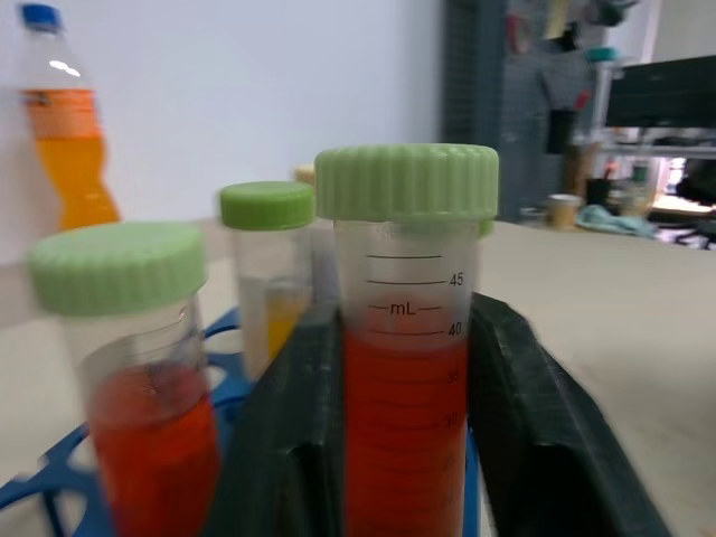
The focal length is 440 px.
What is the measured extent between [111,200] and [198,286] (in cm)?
42.1

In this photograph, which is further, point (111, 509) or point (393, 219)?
point (111, 509)

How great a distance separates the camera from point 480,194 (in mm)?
72

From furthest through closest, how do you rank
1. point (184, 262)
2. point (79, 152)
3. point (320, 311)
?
1. point (79, 152)
2. point (184, 262)
3. point (320, 311)

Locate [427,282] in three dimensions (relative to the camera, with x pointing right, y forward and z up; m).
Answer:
(0.012, 0.076, -0.002)

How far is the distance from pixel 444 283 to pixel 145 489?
0.098 metres

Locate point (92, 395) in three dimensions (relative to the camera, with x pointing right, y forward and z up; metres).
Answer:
(-0.064, 0.108, -0.030)

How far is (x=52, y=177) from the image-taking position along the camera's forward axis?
431mm

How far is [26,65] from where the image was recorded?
0.399m

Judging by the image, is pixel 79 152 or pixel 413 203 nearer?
pixel 413 203

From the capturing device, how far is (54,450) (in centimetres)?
14.0

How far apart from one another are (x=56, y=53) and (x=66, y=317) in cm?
43.2

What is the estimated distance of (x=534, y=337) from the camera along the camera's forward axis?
74 millimetres

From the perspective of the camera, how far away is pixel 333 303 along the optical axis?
0.295ft

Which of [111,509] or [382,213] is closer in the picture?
[382,213]

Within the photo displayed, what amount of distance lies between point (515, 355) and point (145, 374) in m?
0.087

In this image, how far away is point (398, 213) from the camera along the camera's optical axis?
7.0 cm

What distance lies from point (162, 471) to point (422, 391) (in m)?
0.078

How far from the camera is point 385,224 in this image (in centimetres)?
7.4

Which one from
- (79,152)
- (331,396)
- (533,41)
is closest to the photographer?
(331,396)

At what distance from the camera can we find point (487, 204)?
0.242ft

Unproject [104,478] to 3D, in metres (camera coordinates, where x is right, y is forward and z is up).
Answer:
(-0.066, 0.117, -0.055)

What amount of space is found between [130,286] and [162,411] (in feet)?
0.117
